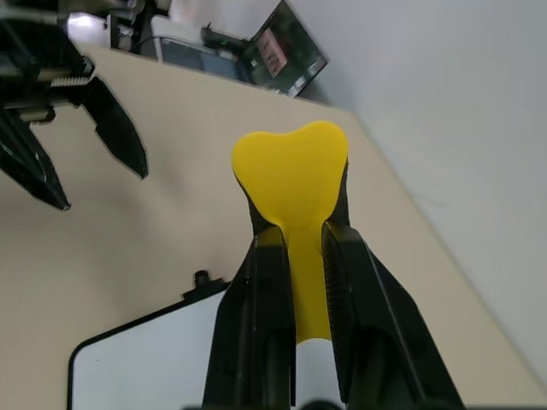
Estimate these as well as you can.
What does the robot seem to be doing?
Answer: Gripping and holding up an object
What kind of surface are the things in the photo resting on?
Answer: They are on a plain beige surface that looks like a tabletop, next to a pale wall.
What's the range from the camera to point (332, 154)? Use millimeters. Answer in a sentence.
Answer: I'd say 100 mm.
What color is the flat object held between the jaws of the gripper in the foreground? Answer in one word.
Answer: Yellow
